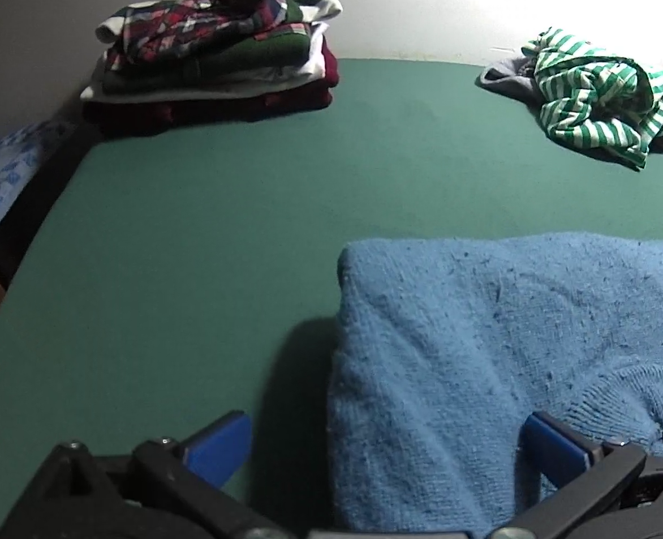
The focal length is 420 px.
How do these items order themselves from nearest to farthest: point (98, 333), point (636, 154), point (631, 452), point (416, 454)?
point (631, 452) < point (416, 454) < point (98, 333) < point (636, 154)

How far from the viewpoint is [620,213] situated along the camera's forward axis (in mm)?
322

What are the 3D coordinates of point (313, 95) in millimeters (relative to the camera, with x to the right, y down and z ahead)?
(-24, -183, 418)

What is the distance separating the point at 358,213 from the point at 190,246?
12.2cm

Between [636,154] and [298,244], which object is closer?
[298,244]

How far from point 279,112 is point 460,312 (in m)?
0.337

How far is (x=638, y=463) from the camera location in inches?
2.72

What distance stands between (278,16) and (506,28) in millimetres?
397

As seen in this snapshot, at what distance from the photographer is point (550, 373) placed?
0.495 feet

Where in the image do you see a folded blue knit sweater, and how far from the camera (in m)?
(538, 345), 0.158 m

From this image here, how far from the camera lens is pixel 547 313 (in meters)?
0.167

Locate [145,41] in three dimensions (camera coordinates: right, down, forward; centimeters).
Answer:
(-19.2, -22.9, 34.7)

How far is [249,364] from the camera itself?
0.217 meters

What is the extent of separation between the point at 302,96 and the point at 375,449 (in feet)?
1.241

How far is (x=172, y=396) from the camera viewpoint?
0.203 meters

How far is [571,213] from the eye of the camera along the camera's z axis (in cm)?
31.6

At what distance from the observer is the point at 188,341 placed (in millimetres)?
227

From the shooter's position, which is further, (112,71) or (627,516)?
(112,71)
